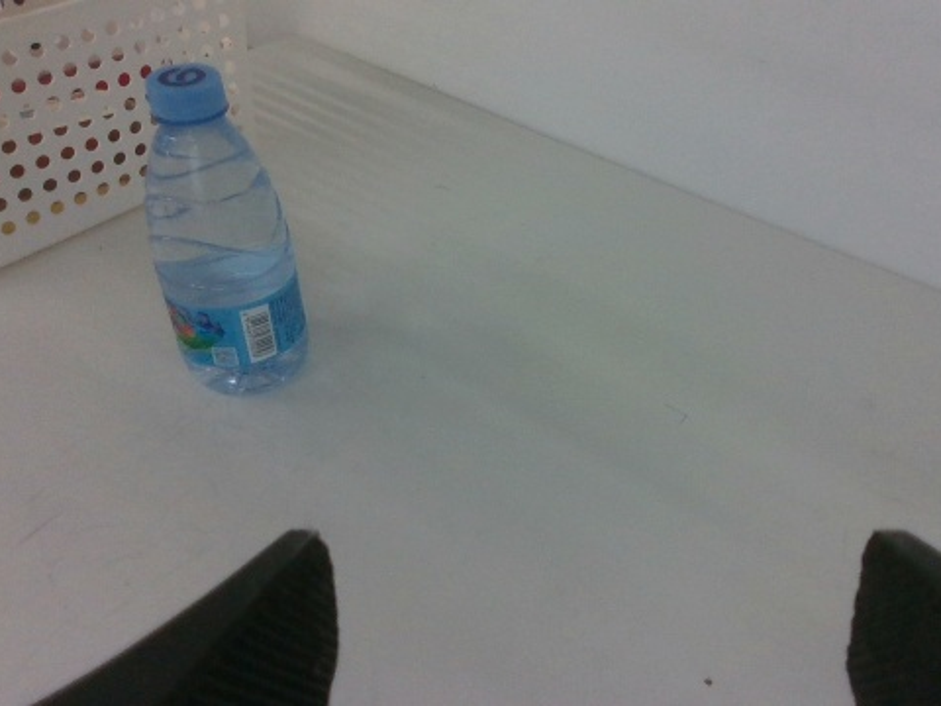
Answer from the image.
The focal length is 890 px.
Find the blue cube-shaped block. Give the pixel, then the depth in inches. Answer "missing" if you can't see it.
missing
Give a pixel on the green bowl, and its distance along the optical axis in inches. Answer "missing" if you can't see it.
missing
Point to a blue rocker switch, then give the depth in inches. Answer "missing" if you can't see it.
missing
